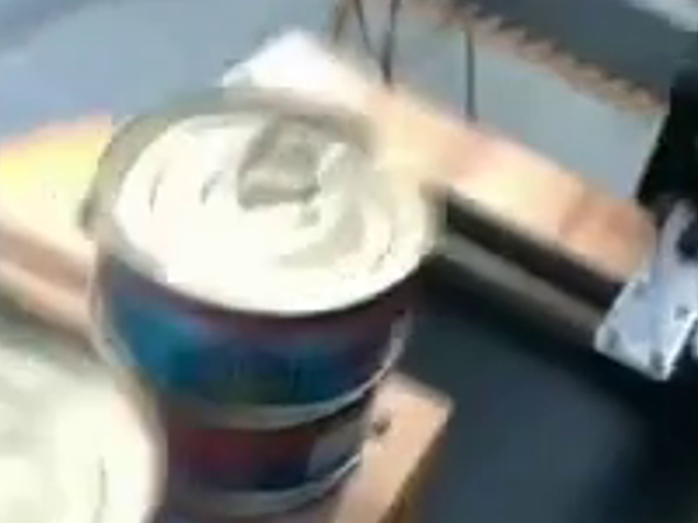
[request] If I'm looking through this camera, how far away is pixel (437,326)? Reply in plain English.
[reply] The estimated depth of pixel (437,326) from the camera is 70 cm.
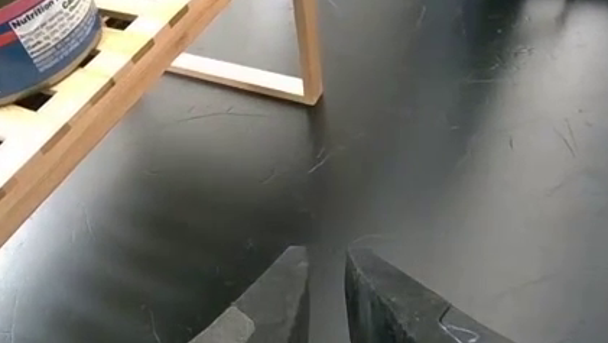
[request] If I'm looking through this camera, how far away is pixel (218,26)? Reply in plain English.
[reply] The estimated depth of pixel (218,26) from the camera is 50 cm.
